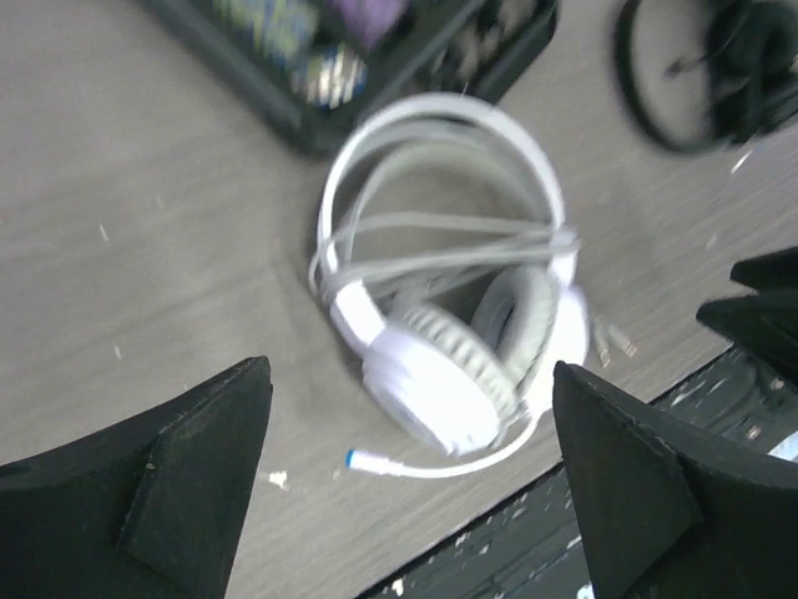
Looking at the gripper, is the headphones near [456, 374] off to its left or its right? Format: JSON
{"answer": "right"}
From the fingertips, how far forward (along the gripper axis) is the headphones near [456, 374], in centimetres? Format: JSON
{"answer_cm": 7.7}
